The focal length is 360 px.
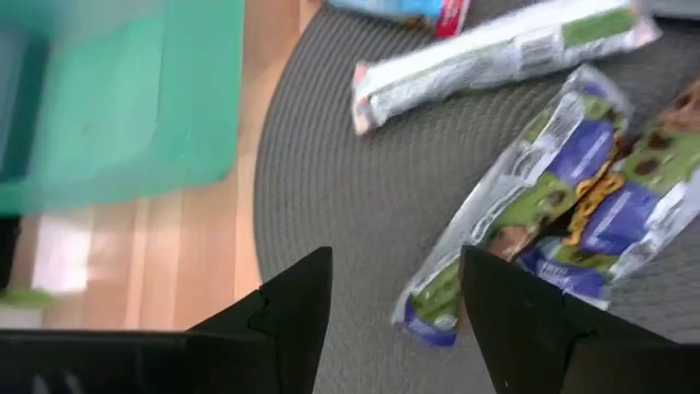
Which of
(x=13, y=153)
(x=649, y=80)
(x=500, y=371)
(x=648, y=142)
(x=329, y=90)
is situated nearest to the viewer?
(x=500, y=371)

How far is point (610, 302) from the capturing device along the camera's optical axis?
5.70 inches

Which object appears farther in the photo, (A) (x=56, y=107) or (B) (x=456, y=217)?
(A) (x=56, y=107)

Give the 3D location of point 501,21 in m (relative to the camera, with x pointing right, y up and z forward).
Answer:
(0.069, 0.083, 0.163)

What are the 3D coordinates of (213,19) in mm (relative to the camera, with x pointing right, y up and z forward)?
(-90, 117, 226)

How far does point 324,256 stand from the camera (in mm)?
97

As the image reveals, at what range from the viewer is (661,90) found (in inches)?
5.99

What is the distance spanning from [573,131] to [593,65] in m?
0.047

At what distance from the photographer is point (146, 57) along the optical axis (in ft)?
0.967

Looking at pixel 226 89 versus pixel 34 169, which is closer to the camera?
pixel 226 89

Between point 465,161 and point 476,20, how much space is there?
3.14 inches

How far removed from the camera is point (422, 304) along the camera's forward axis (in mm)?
146

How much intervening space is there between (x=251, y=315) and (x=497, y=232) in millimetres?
109

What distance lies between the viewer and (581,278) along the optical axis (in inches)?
5.12

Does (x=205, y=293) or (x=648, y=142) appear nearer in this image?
(x=648, y=142)

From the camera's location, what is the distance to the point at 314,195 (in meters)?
0.208

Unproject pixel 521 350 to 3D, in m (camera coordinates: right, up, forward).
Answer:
(0.033, -0.030, 0.069)

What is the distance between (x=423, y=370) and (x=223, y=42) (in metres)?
0.232

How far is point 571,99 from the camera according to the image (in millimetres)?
145

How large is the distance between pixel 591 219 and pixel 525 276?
74 millimetres

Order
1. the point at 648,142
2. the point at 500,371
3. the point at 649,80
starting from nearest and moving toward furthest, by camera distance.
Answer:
the point at 500,371 → the point at 648,142 → the point at 649,80

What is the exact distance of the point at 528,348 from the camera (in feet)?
0.219

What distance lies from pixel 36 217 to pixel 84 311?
113mm
